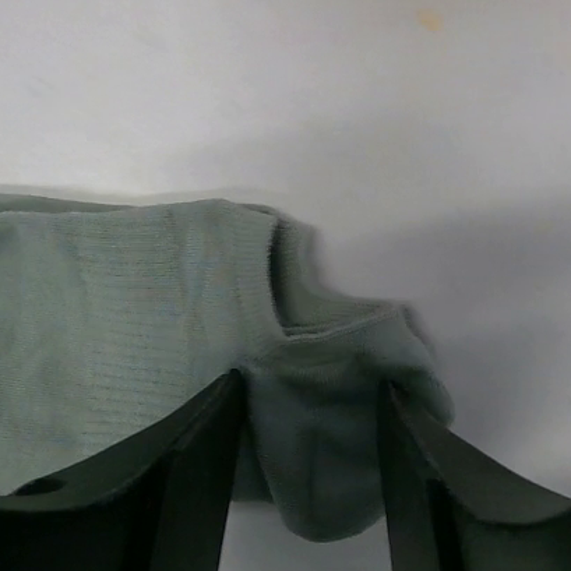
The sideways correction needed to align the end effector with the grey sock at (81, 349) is 6.1 cm to the left.
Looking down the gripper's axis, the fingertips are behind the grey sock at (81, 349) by 0.5 cm.
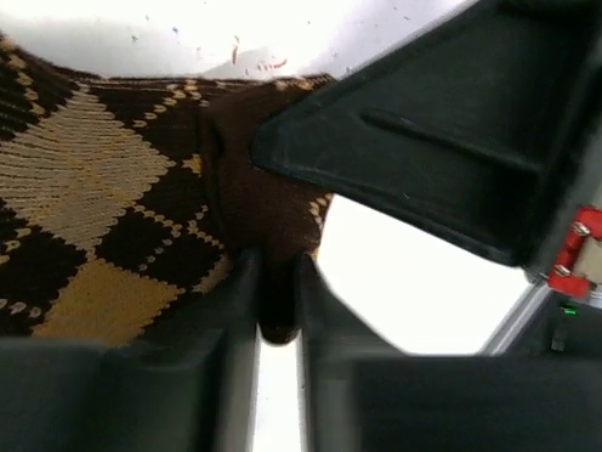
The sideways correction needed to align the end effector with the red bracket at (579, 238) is 6.4 cm to the right.
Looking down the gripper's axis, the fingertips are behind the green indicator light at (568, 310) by 9.4 cm.
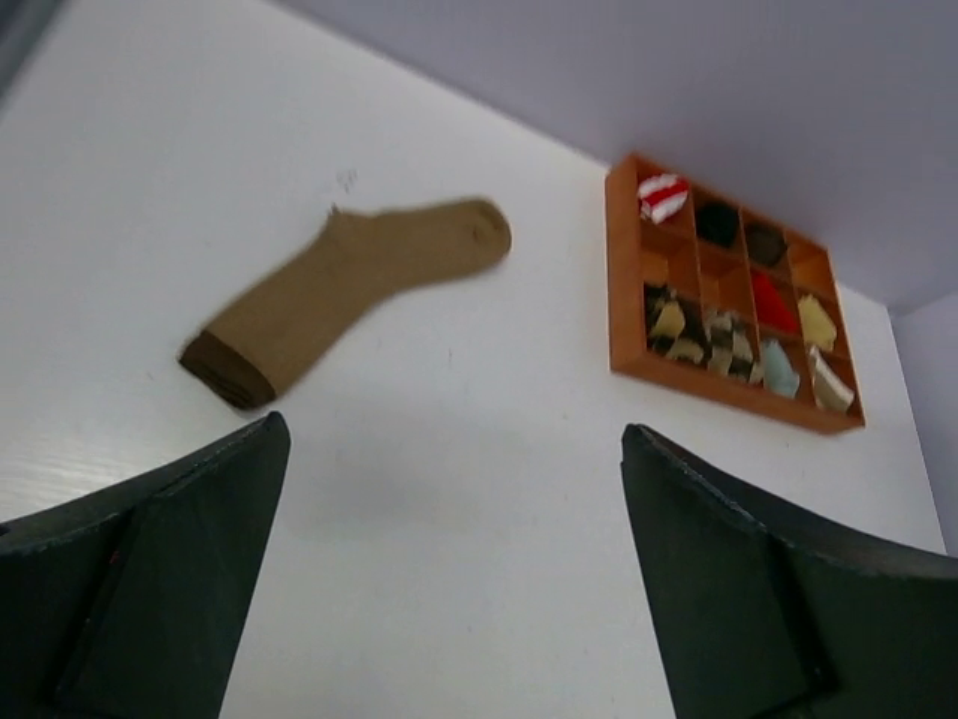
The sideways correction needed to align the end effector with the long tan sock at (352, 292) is 10.1 cm to the left.
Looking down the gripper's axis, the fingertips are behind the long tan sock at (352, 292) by 27.4 cm.
